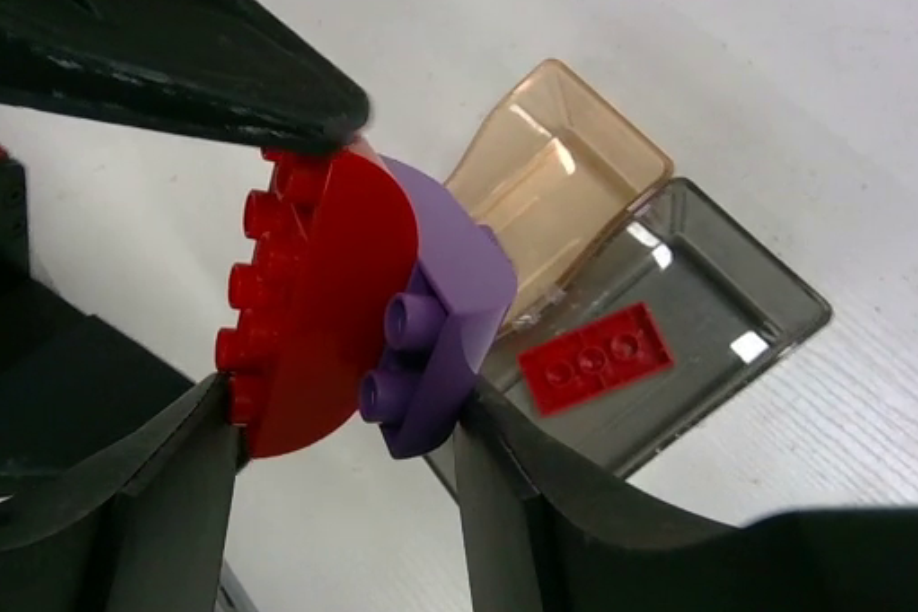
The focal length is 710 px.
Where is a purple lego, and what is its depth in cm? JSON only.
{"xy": [442, 323], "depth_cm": 11.2}
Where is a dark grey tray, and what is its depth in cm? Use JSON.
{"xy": [730, 307], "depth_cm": 32.9}
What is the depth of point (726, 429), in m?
0.319
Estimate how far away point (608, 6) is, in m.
0.383
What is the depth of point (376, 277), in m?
0.118
